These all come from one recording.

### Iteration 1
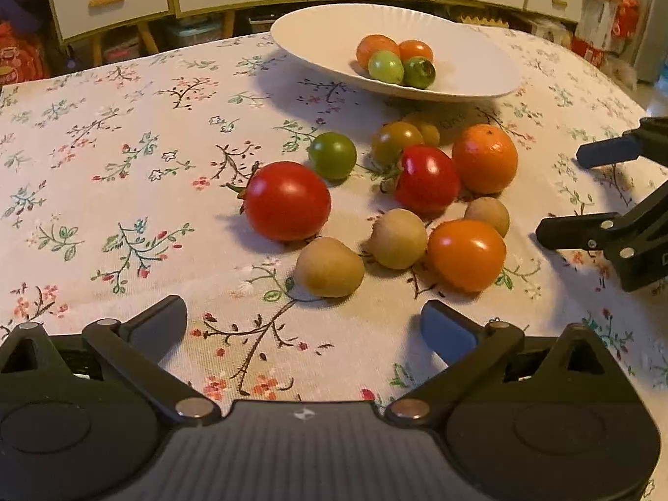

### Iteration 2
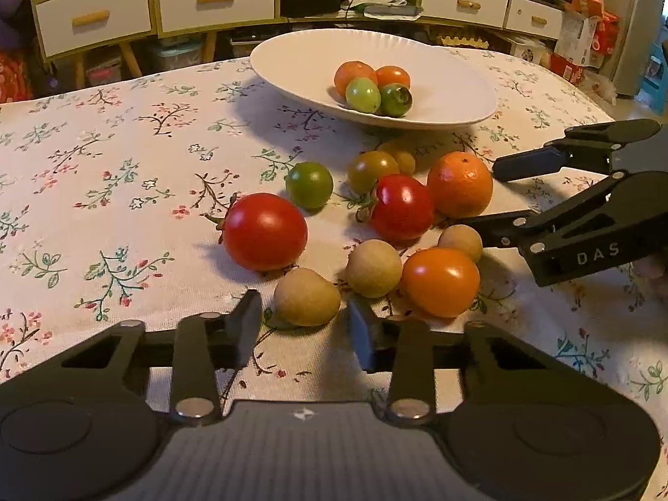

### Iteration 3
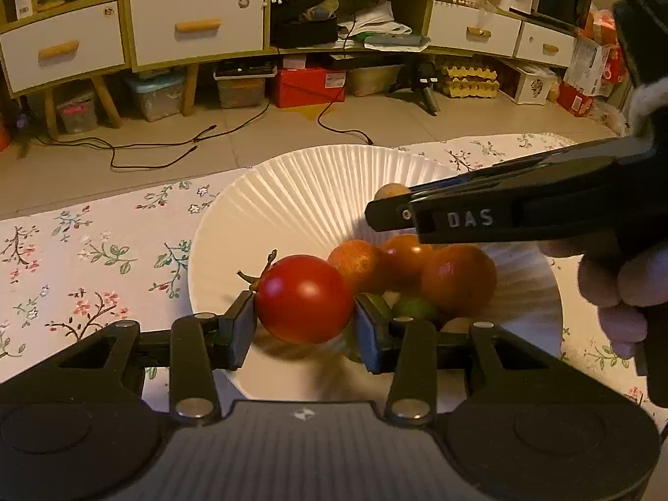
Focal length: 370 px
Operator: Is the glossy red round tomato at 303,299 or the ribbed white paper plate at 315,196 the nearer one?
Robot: The glossy red round tomato
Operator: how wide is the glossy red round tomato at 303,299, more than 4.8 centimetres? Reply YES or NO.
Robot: NO
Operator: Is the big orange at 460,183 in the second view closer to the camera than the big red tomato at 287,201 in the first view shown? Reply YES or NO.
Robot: NO
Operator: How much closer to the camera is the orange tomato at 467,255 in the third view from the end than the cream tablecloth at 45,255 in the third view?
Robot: 7.2 centimetres
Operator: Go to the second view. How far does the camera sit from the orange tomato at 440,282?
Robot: 15.0 centimetres
